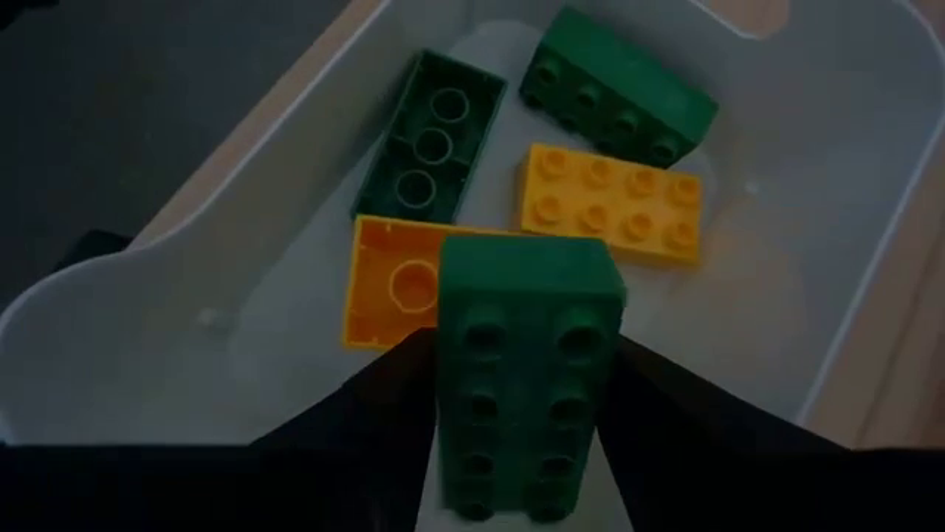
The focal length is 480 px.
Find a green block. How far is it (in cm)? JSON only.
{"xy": [533, 293], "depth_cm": 8.0}
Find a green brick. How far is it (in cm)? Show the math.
Pixel: (614, 98)
Edges: (538, 48), (694, 146)
Apparent size = √((694 - 538)² + (146 - 48)²) = 184 px
Actual size ≈ 6.2 cm
Depth = focal length × actual size / apparent size = 480 × 6.2 / 184 = 16.2 cm
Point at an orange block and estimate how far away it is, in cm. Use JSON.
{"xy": [394, 253], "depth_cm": 11.5}
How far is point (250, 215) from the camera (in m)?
0.129
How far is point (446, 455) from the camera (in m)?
0.099
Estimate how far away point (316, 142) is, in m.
0.139
